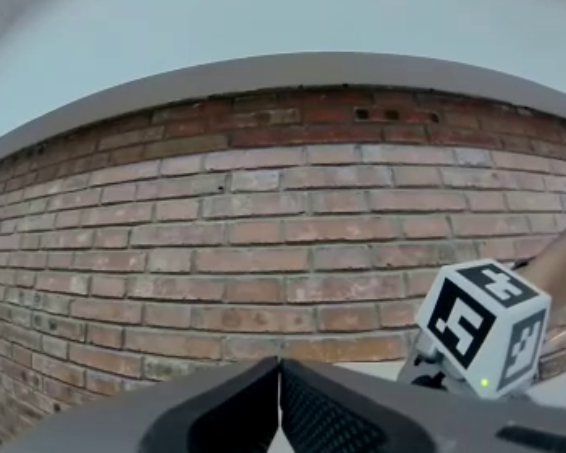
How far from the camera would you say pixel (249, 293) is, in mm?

468 mm

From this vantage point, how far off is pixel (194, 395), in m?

0.065 m

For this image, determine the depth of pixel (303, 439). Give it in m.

0.080 m

